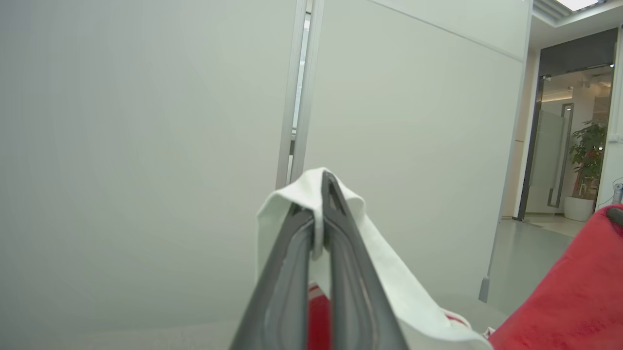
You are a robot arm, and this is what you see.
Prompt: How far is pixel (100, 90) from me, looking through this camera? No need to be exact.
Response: The camera is 57 cm from pixel (100, 90).

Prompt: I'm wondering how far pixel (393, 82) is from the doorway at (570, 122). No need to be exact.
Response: Looks like 452 cm.

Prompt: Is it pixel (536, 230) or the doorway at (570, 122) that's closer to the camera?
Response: Pixel (536, 230) is closer.

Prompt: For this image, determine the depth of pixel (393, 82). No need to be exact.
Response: Approximately 85 cm.

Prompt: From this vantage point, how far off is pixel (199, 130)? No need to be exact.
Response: That's 66 cm.

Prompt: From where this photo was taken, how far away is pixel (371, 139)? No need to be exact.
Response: The camera is 84 cm from pixel (371, 139).

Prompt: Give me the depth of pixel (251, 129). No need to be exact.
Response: About 70 cm.

